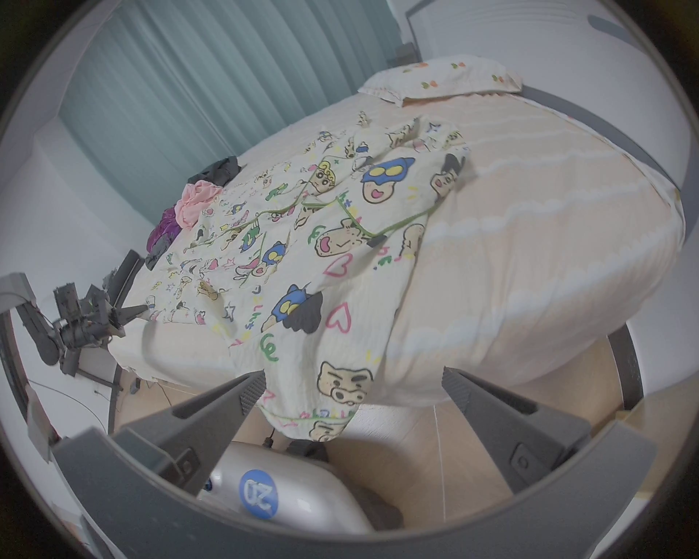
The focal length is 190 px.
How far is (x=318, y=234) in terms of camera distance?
0.165m

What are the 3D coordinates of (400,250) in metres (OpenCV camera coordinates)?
(0.037, -0.021, 0.134)

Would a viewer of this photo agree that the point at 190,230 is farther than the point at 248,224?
Yes

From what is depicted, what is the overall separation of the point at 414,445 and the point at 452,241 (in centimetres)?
48.3

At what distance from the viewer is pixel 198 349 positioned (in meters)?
0.181

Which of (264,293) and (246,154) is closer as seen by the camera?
(264,293)

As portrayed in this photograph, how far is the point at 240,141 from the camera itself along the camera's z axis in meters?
1.249

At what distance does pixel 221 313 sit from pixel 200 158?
2.046 m

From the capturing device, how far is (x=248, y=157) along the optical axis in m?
0.820

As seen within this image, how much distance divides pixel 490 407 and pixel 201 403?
0.341 ft

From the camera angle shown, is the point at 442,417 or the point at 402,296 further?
the point at 442,417

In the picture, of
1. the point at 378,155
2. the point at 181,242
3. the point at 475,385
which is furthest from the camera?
the point at 181,242

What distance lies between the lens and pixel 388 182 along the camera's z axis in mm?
143

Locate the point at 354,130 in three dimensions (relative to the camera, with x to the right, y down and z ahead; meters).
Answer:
(0.007, -0.242, 0.256)

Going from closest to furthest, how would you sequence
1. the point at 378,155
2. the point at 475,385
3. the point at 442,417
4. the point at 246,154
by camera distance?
the point at 475,385 → the point at 378,155 → the point at 442,417 → the point at 246,154

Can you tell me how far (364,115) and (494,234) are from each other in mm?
408

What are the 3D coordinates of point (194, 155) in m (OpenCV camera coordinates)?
(-1.450, -1.156, 1.235)

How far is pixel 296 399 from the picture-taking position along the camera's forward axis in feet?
0.426

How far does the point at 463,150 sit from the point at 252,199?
14.67 inches

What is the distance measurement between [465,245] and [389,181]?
0.261 feet

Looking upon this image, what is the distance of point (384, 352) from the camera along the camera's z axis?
0.123 meters

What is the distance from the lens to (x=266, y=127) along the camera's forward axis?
1.200 m

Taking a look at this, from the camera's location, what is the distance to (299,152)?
424 millimetres
